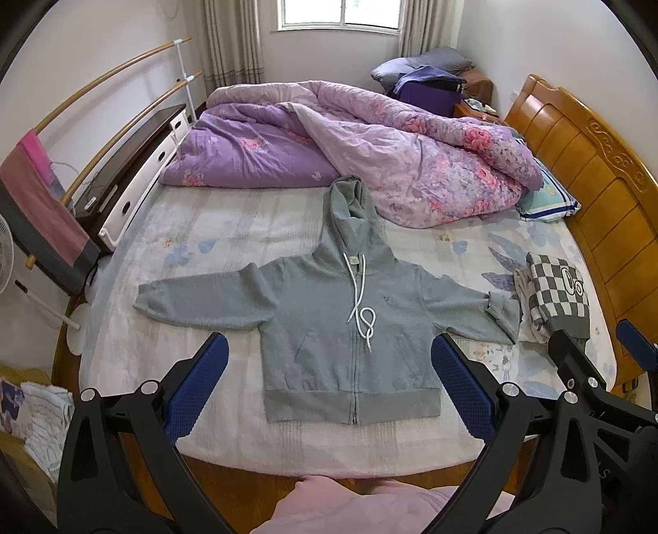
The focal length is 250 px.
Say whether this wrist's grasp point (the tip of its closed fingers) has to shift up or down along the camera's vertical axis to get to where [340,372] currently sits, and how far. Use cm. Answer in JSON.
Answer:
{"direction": "down", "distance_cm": 21.7}

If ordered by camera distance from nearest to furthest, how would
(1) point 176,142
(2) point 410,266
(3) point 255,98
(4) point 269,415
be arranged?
(4) point 269,415 < (2) point 410,266 < (3) point 255,98 < (1) point 176,142

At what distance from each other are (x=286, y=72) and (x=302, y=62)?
0.812 feet

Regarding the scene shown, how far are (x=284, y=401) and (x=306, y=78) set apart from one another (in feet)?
11.162

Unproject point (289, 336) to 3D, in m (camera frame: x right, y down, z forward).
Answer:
(-0.104, 0.172, 0.602)

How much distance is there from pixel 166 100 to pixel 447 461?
3216mm

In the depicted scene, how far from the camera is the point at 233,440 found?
0.447m

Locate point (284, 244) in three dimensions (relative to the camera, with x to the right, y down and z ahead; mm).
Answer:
(-142, -71, 755)

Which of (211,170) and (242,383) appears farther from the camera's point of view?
(211,170)

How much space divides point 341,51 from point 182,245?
9.952 feet

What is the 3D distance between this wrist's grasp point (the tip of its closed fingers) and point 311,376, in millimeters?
480

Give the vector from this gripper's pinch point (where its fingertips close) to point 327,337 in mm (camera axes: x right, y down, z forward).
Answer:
(-10, 140, 482)

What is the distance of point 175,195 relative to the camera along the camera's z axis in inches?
33.55

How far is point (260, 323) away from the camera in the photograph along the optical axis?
614 millimetres

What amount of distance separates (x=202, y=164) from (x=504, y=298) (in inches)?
47.33

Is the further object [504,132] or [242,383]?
[504,132]

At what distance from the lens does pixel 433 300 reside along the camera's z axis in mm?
665

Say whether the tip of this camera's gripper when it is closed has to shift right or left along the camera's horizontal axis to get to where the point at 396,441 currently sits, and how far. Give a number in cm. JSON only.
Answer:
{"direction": "right", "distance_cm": 15.3}

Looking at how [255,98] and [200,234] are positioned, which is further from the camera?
[255,98]

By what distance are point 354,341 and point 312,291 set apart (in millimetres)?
177

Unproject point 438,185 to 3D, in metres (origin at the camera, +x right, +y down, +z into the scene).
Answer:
(0.372, -0.286, 0.783)

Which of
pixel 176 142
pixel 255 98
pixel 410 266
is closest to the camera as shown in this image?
pixel 410 266

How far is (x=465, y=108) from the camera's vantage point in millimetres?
1614

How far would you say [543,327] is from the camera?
0.538 m

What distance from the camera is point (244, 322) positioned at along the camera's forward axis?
1.992 ft

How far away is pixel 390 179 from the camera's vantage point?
812 mm

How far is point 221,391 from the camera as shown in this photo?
512 mm
